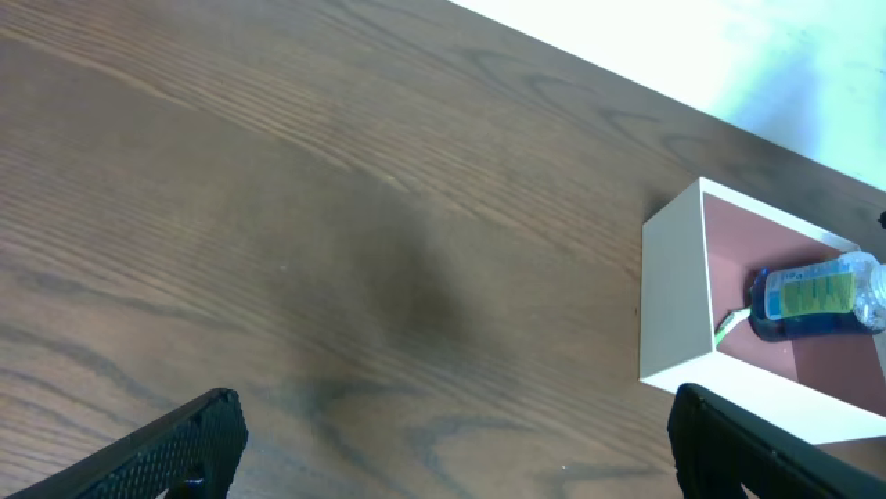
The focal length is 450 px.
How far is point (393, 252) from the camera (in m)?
0.41
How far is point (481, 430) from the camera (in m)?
0.36
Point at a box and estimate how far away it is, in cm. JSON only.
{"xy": [739, 237], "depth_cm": 48.7}
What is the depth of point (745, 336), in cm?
47.4
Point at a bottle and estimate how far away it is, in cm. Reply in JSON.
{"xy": [823, 298], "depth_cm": 41.7}
